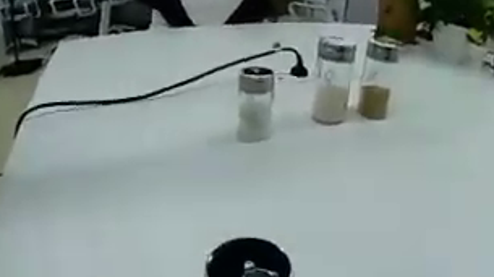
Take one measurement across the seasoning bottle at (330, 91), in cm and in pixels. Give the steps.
Real size ≈ 12.7 cm
Edge pixels: (326, 124), (338, 39)
Size in the image = √((338 - 326)² + (124 - 39)²) = 86 px
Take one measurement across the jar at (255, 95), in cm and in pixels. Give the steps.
Real size ≈ 9.6 cm
Edge pixels: (254, 142), (257, 67)
Size in the image = √((257 - 254)² + (142 - 67)²) = 75 px
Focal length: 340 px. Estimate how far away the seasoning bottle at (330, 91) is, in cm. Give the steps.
Distance from the camera = focal length × real size / size in the image = 340 × 12.7 / 86 = 50.2 cm
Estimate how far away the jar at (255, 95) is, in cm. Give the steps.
Distance from the camera = focal length × real size / size in the image = 340 × 9.6 / 75 = 43.5 cm
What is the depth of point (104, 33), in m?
2.890
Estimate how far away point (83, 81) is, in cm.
60.3
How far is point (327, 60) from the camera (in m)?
0.467
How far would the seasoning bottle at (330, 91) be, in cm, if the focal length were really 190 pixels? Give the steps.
Distance from the camera = focal length × real size / size in the image = 190 × 12.7 / 86 = 28.1 cm
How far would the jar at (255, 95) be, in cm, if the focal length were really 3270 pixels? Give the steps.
Distance from the camera = focal length × real size / size in the image = 3270 × 9.6 / 75 = 418.6 cm
